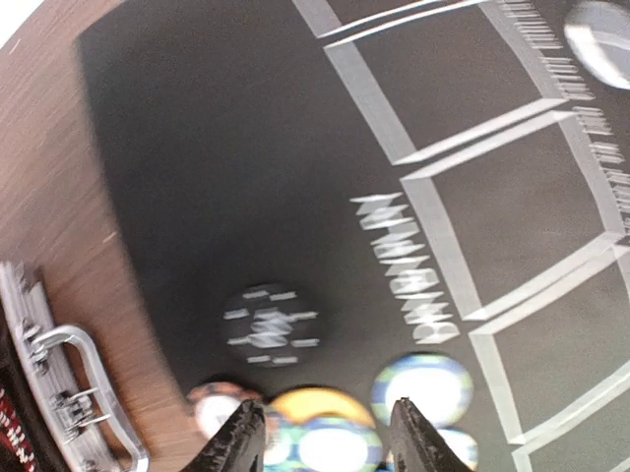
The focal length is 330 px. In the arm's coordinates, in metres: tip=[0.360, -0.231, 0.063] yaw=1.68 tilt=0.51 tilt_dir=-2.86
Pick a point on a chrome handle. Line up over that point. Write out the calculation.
Chrome handle: pixel (66, 333)
Going straight down, the gripper lands at: (339, 368)
Error right in the image: about -0.158 m
Error up in the image: about 0.006 m
Image right, in the arm's axes = (cos(yaw), sin(yaw)) = (cos(1.68), sin(1.68)) = (-0.109, 0.994)
Image up, in the arm's axes = (-sin(yaw), cos(yaw)) = (-0.994, -0.109)
Move = error right * image right + error up * image up = -0.158 * (-0.109, 0.994) + 0.006 * (-0.994, -0.109) = (0.011, -0.158) m
Goal = tip + move = (0.360, -0.231) + (0.011, -0.158) = (0.371, -0.389) m
Length of the move = sqrt(0.011^2 + (-0.158)^2) = 0.158 m
Lined up before the move (within 0.02 m)? 0.158 >= 0.02, so no
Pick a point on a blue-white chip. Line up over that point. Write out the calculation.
Blue-white chip: pixel (436, 383)
Going straight down, the gripper lands at: (339, 368)
Error right in the image: about 0.045 m
Error up in the image: about -0.008 m
Image right, in the arm's axes = (cos(yaw), sin(yaw)) = (cos(1.68), sin(1.68)) = (-0.109, 0.994)
Image up, in the arm's axes = (-sin(yaw), cos(yaw)) = (-0.994, -0.109)
Move = error right * image right + error up * image up = 0.045 * (-0.109, 0.994) + (-0.008) * (-0.994, -0.109) = (0.003, 0.046) m
Goal = tip + move = (0.360, -0.231) + (0.003, 0.046) = (0.363, -0.185) m
Length of the move = sqrt(0.003^2 + 0.046^2) = 0.046 m
Lined up before the move (within 0.02 m)? 0.046 >= 0.02, so no
